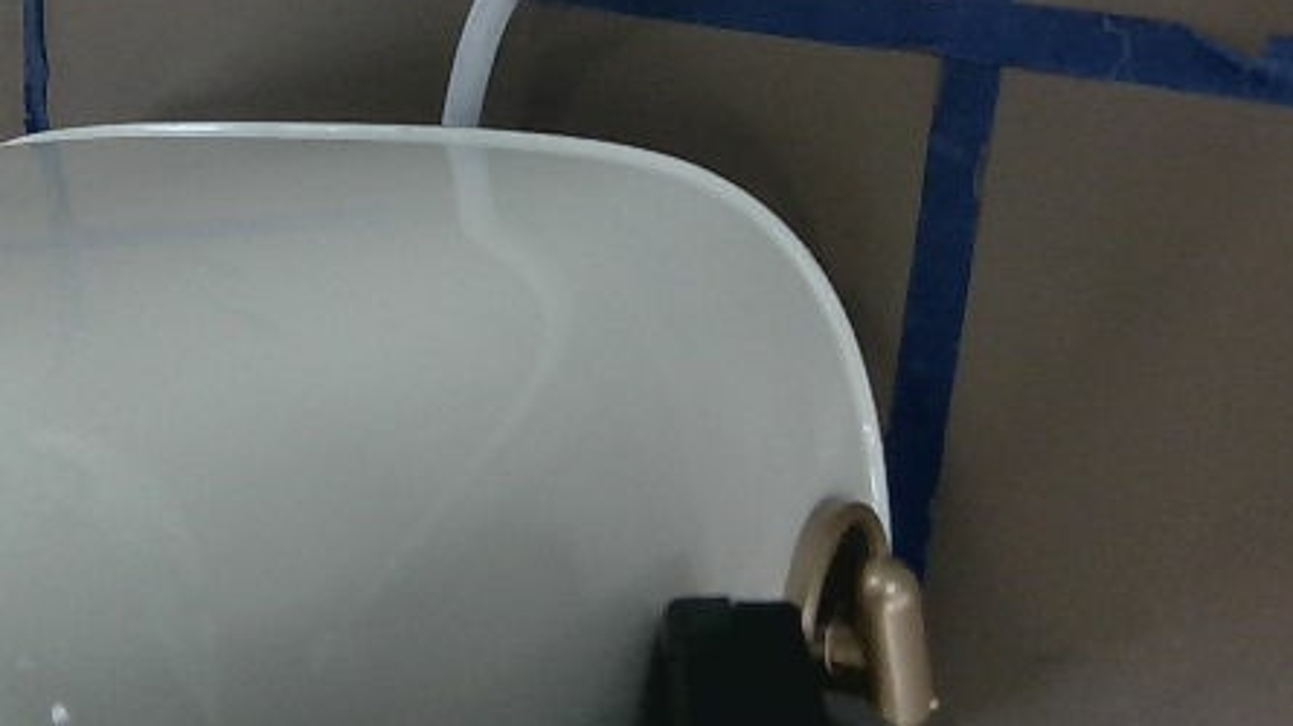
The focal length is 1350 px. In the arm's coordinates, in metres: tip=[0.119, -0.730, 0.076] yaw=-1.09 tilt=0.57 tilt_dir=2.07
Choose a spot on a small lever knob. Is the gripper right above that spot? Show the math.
Small lever knob: at (873, 622)
Where the gripper would land: (874, 569)
Offset right in the image: about 0.001 m
Offset up in the image: about -0.007 m
Image right, in the arm's axes = (cos(yaw), sin(yaw)) = (cos(-1.09), sin(-1.09)) = (0.462, -0.887)
Image up, in the arm's axes = (-sin(yaw), cos(yaw)) = (0.887, 0.462)
Move = offset right * image right + offset up * image up = 0.001 * (0.462, -0.887) + (-0.007) * (0.887, 0.462) = (-0.006, -0.004) m
Target = tip + move = (0.119, -0.730) + (-0.006, -0.004) = (0.113, -0.734) m
Distance to move = sqrt((-0.006)^2 + (-0.004)^2) = 0.007 m
Lined up (within 0.02 m)? 0.007 < 0.02, so yes
